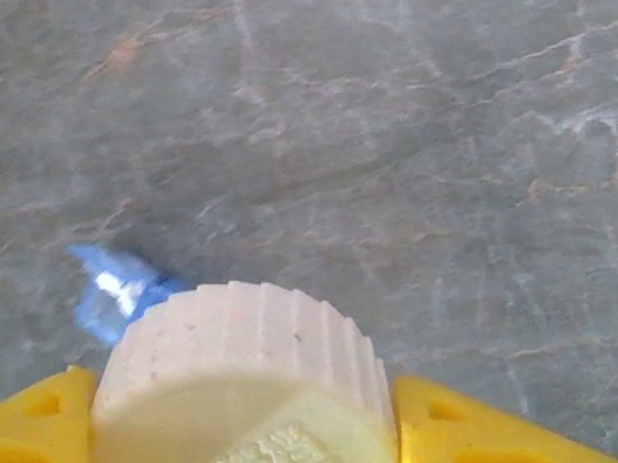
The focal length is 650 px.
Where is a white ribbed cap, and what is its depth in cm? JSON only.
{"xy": [243, 453], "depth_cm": 7.7}
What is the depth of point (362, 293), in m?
0.287
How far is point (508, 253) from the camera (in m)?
0.267
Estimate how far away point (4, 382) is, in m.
0.354
